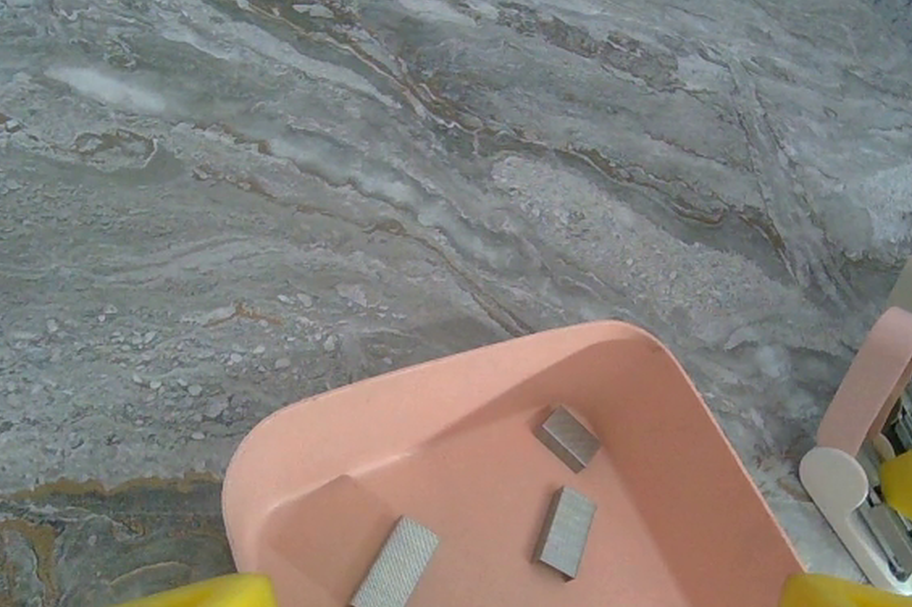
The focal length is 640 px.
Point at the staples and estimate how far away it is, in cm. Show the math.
Pixel: (567, 531)
Opposite edges: (554, 570), (577, 491)
Apparent span = sqrt((577 - 554)^2 + (570 - 491)^2) = 82 px
Real span ≈ 2.5 cm
Depth = focal length * real span / apparent span = 640 * 2.5 / 82 = 19.5 cm
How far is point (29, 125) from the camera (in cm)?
18.7
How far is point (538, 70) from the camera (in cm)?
31.4
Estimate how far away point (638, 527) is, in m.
0.207
